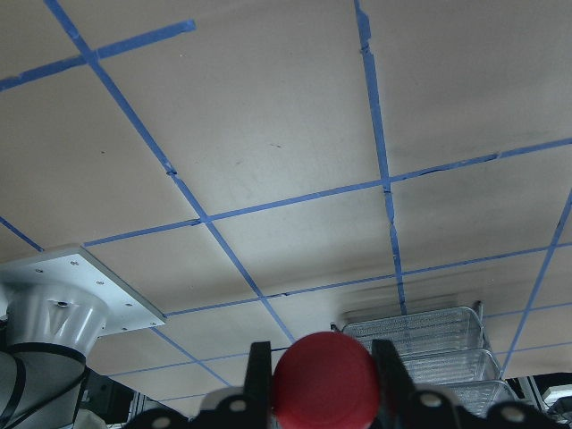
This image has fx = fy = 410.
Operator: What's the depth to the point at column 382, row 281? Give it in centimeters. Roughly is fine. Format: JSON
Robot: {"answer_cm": 71}
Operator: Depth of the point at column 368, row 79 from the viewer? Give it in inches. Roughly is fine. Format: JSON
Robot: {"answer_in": 16}
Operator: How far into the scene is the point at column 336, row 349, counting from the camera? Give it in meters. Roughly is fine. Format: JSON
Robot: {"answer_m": 0.14}
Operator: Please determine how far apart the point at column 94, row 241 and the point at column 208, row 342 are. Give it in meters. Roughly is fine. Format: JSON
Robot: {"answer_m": 0.39}
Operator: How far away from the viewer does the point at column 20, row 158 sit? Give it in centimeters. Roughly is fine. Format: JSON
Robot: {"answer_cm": 46}
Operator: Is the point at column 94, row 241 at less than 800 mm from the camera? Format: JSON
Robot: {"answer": true}
